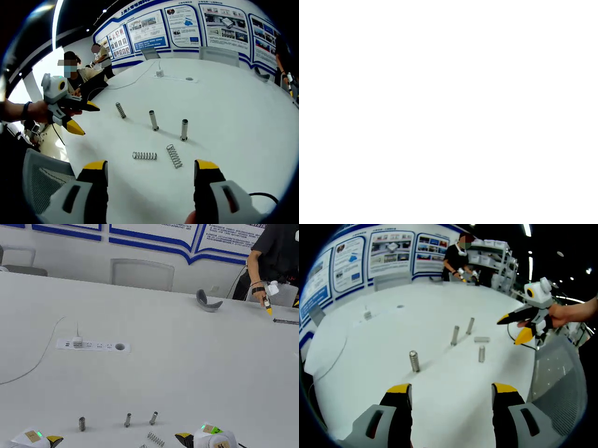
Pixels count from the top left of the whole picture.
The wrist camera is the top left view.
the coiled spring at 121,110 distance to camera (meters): 0.30
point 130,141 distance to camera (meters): 0.24
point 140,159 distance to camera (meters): 0.20
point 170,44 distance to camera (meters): 1.77
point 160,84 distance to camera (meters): 0.45
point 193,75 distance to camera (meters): 0.48
